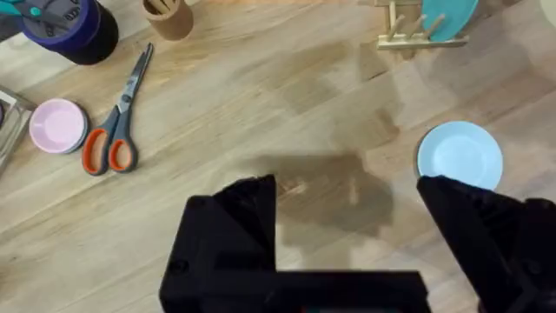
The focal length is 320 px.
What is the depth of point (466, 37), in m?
0.446
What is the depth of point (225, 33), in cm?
47.8
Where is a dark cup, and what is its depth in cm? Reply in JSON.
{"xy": [75, 25], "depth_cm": 40.9}
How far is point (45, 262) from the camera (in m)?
0.453
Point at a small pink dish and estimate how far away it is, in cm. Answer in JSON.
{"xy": [57, 124], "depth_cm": 46.4}
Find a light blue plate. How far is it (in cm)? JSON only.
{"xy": [460, 156], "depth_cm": 44.0}
